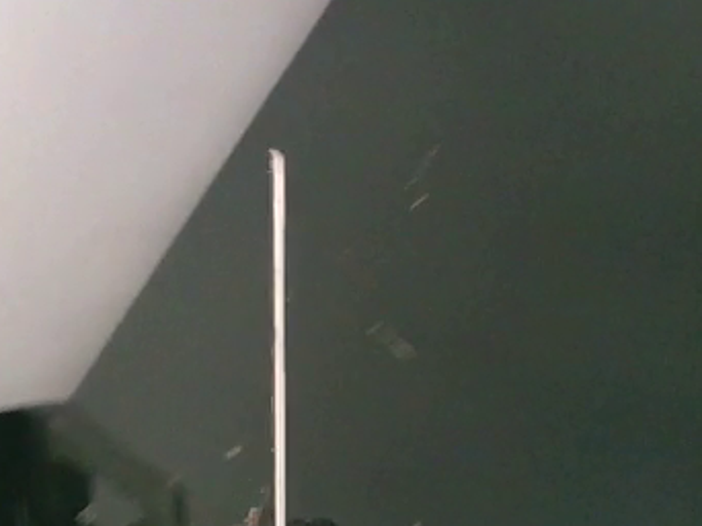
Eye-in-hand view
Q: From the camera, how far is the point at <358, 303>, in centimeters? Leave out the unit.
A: 51.5
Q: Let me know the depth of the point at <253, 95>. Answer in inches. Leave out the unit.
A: 32.3
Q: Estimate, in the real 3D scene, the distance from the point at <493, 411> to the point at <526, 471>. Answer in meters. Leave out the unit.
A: 0.038
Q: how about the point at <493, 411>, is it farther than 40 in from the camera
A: no
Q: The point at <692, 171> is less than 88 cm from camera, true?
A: yes
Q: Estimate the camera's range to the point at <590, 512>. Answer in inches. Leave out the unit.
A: 13.6
